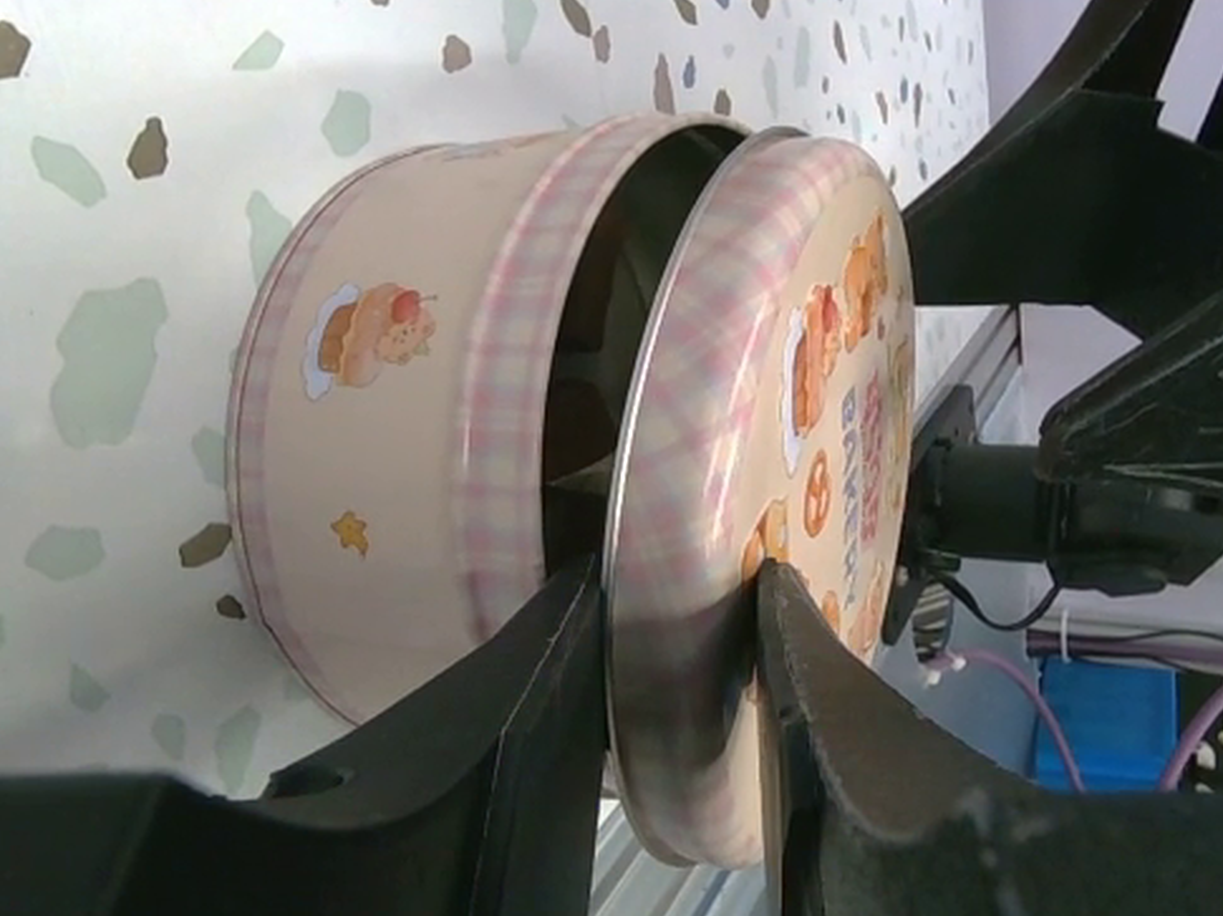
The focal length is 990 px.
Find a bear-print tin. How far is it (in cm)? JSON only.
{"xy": [770, 417], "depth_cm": 13.8}
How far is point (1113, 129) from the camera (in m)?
0.24
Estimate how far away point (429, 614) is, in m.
0.15
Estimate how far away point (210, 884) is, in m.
0.04
